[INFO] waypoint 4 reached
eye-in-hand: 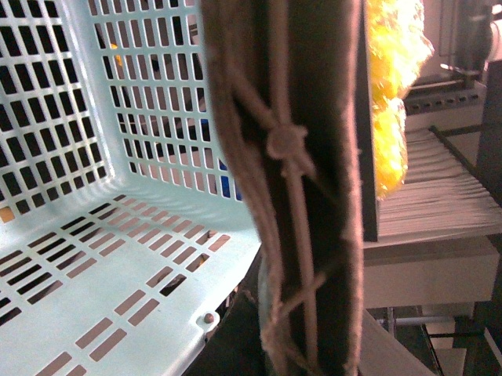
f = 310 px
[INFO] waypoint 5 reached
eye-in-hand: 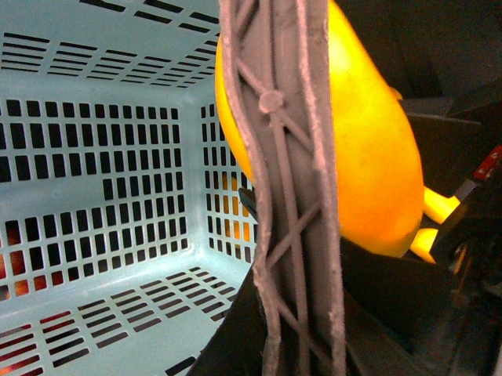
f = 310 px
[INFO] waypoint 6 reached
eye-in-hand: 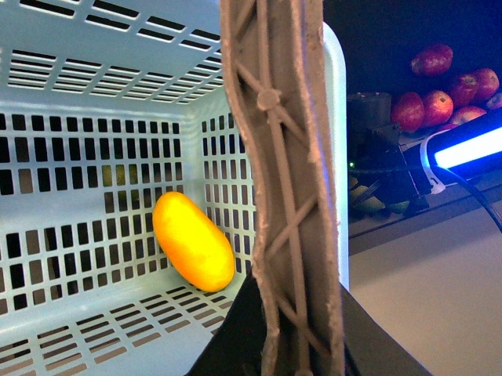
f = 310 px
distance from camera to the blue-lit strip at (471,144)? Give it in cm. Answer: approx. 36.3 centimeters
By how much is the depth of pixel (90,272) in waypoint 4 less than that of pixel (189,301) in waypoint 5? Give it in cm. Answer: 4.7 centimeters
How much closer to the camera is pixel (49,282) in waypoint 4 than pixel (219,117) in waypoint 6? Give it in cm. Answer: 8.7 centimeters
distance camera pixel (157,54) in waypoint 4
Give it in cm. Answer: approx. 26.6 centimeters
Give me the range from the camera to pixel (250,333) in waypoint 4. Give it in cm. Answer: approx. 7.0 centimeters
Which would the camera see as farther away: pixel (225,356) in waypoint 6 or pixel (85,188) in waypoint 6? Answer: pixel (85,188) in waypoint 6
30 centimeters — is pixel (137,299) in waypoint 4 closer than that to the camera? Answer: yes
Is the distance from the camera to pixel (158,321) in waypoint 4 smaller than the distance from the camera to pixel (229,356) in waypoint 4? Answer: no
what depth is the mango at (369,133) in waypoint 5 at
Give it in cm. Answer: approx. 9.7 centimeters
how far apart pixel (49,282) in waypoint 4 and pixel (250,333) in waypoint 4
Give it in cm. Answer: approx. 23.2 centimeters
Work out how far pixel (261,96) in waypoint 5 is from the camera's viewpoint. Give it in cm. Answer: approx. 7.0 centimeters
